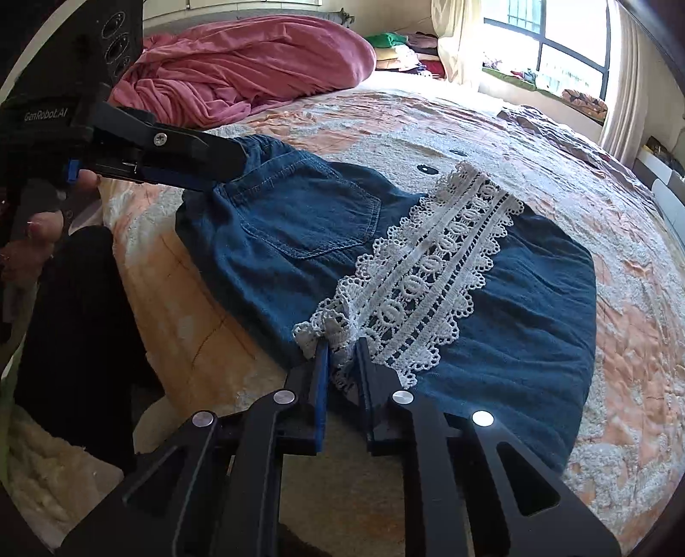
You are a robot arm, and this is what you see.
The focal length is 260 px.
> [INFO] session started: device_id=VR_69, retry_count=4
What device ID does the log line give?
The log line gives the device ID as VR_69.
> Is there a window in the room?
Yes, there is a window in the background.
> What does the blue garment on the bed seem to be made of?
Denim, with lace trim.
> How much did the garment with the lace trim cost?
Can't tell from the photo.
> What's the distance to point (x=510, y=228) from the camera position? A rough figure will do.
Approximately 0.17 meters.
